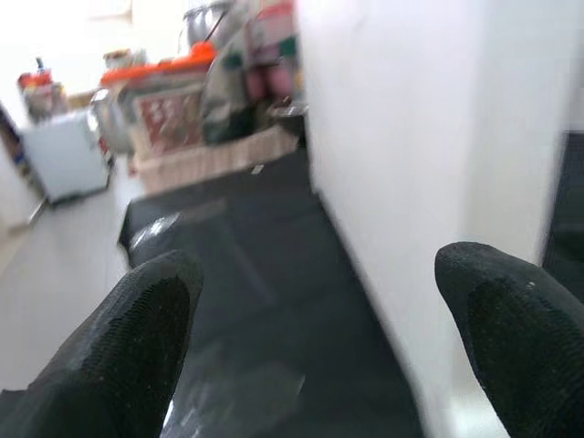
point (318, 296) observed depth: 39.1 centimetres
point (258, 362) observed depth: 32.7 centimetres
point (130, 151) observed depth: 124.7 centimetres
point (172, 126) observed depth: 116.2 centimetres
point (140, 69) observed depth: 109.4 centimetres
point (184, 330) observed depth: 8.7 centimetres
